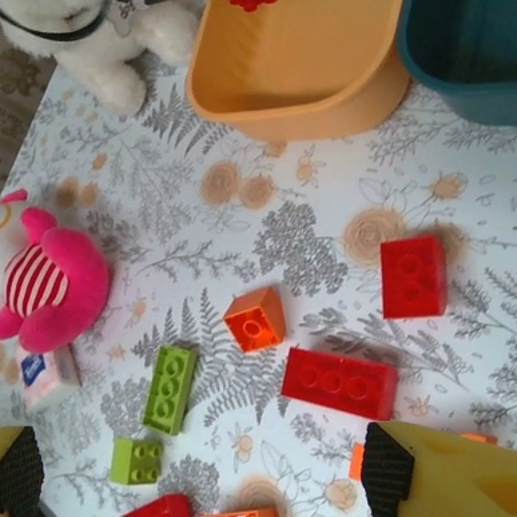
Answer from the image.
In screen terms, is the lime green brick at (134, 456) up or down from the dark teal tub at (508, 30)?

Down.

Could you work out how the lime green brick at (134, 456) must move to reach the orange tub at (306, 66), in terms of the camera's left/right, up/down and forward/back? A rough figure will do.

Right: 5 in, up: 12 in, forward: 2 in.

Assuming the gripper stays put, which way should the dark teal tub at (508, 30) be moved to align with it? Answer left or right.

Left.

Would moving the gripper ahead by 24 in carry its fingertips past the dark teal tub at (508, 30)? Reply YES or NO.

YES.

